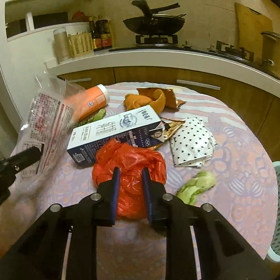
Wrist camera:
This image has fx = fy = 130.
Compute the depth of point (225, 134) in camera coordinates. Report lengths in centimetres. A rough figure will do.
21 cm
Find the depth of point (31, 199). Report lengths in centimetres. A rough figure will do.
14 cm
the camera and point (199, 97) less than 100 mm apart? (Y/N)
N
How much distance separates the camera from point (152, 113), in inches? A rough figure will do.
7 in
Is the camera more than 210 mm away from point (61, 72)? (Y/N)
Y
